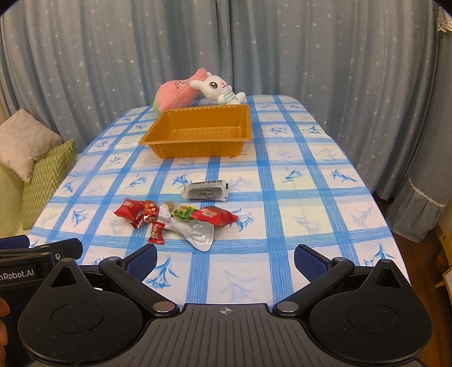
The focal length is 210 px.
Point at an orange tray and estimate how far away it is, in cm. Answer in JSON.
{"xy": [209, 130], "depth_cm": 61.4}
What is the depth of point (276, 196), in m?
0.397
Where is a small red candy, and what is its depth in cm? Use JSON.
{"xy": [215, 216], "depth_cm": 31.6}
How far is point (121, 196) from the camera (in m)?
0.429
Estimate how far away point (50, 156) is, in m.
0.807
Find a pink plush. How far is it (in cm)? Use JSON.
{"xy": [173, 93], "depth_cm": 67.8}
